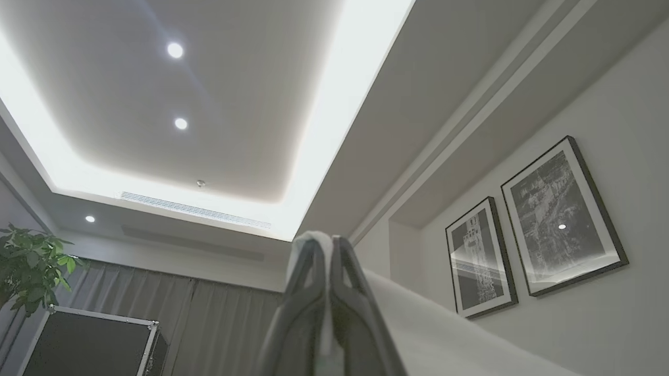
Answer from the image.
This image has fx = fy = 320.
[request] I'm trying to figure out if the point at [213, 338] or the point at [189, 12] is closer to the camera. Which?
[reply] The point at [189, 12].
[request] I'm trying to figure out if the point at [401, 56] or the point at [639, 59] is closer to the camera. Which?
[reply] The point at [639, 59].
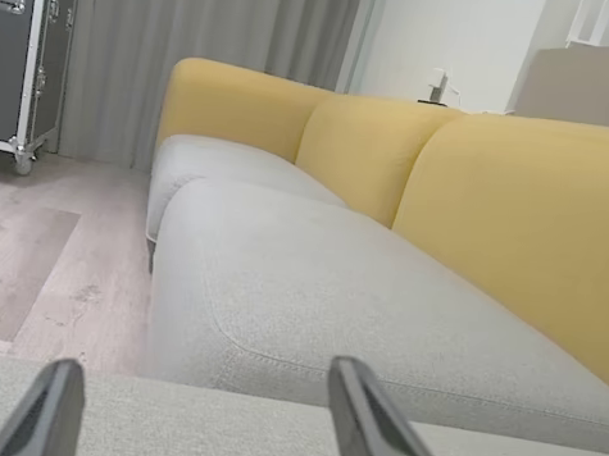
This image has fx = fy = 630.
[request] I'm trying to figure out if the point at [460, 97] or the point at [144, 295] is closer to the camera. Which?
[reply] The point at [144, 295].
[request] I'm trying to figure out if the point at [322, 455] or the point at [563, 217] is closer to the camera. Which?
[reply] The point at [322, 455].
